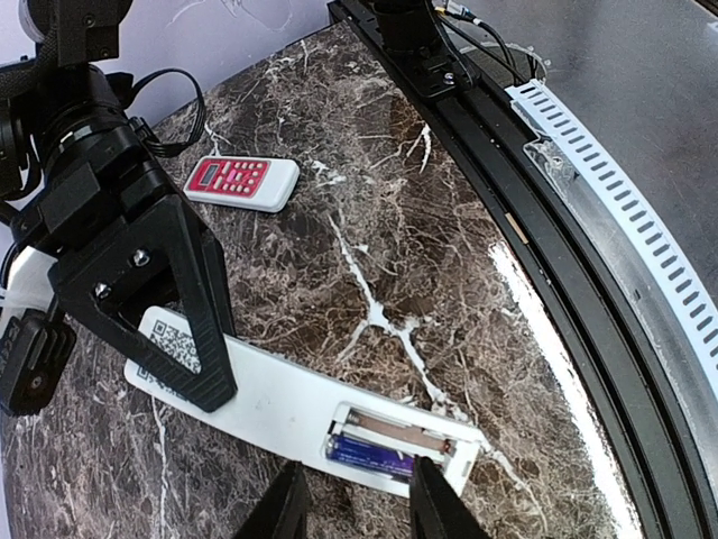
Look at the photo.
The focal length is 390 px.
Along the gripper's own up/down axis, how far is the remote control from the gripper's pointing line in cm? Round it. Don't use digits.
Up two centimetres.
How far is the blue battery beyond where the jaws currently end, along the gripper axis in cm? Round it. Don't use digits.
Three centimetres.
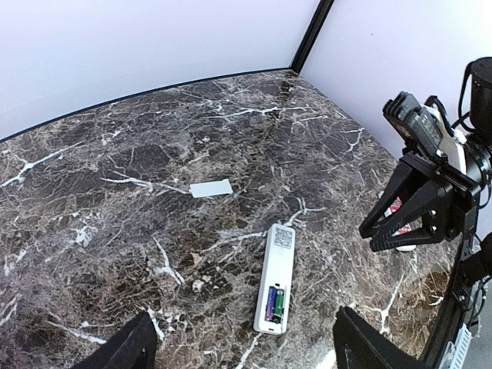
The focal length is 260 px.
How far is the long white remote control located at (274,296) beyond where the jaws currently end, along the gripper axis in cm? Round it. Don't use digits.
Sixteen centimetres.
